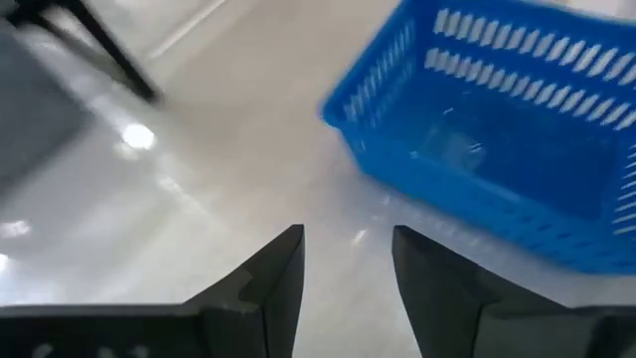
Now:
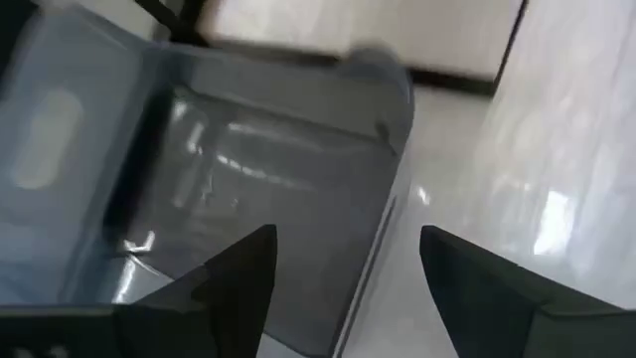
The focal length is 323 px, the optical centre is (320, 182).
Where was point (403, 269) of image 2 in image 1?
[48, 189]
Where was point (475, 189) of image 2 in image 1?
[116, 153]
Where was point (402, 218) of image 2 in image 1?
[70, 158]
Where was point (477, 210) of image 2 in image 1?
[108, 165]
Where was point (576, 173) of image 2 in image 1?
[165, 159]
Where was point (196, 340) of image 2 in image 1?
on the gripper
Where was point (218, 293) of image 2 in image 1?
on the gripper
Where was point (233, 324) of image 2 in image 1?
on the gripper
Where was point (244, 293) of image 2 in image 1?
on the gripper
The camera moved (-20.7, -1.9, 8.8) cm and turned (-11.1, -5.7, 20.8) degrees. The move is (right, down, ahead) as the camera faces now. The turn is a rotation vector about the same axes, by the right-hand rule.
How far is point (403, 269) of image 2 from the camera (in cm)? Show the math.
In image 1: (48, 189)
Lens distortion: small
Without the rotation = (48, 189) rotated by (11.1, 5.7, -20.8) degrees = (109, 212)
Disparity in x = 109 − 403 = -294 px
Pixels from centre = 109 − 320 = -211 px
Depth = (focal length × move right − pixels from centre × move ahead) / disparity = (323 × (-20.7) − (-211) × 8.8) / (-294) = (-6686.1 − (-1856.8)) / (-294) = -4829.3 / (-294) = 16.4 cm
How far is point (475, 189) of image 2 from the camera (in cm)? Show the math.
In image 1: (116, 153)
Lens distortion: small
Without the rotation = (116, 153) rotated by (11.1, 5.7, -20.8) degrees = (147, 160)
Disparity in x = 147 − 475 = -328 px
Pixels from centre = 147 − 320 = -173 px
Depth = (focal length × move right − pixels from centre × move ahead) / disparity = (323 × (-20.7) − (-173) × 8.8) / (-328) = (-6686.1 − (-1522.4)) / (-328) = -5163.7 / (-328) = 15.7 cm
